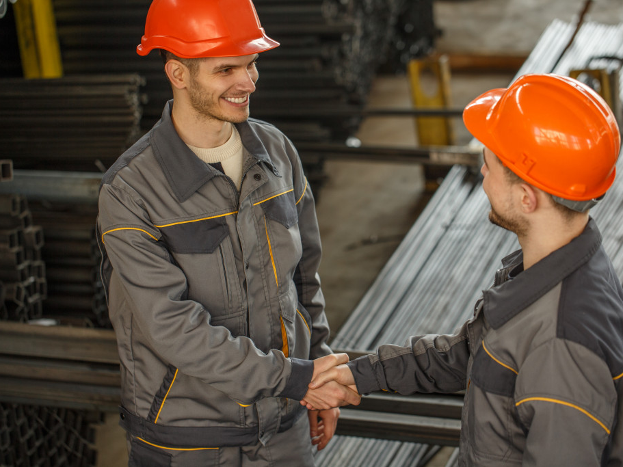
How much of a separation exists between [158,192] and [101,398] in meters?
1.38

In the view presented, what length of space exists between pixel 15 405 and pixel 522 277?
2.86 meters

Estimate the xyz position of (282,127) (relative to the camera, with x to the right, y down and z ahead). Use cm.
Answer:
(-28, -100, 614)

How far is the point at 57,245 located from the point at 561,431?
11.1 feet

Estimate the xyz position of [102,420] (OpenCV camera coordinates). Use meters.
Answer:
(-1.29, 1.15, 4.07)

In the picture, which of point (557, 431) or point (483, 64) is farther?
point (483, 64)

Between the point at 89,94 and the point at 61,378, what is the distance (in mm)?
2576

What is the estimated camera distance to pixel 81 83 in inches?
192

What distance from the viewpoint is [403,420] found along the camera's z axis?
2.67 m

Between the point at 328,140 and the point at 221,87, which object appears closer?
the point at 221,87

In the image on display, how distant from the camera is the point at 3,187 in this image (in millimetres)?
3635

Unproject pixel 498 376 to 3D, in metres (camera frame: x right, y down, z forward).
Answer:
(0.46, 0.35, 1.60)

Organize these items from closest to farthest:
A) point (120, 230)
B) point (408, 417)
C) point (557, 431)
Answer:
point (557, 431), point (120, 230), point (408, 417)

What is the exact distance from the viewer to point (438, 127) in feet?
21.6

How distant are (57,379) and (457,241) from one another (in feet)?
8.85

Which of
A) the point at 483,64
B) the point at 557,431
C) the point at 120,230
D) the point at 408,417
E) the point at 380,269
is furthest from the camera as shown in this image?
the point at 483,64

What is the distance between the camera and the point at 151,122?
634 centimetres

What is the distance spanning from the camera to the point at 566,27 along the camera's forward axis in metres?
7.11

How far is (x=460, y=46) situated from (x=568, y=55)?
4.02 meters

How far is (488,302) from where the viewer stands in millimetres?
1666

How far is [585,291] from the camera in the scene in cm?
153

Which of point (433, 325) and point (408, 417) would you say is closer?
point (408, 417)

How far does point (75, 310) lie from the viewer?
4140 millimetres
